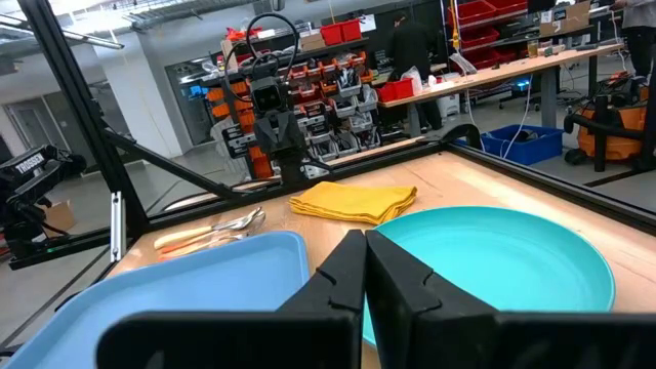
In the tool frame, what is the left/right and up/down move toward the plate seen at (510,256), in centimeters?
17.7 to the right and 13.2 down

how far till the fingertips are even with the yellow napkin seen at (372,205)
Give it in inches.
15.1

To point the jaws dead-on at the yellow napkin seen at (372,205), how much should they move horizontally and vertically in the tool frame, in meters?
0.057 to the right and 0.157 down

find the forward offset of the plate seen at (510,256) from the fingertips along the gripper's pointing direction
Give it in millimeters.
198

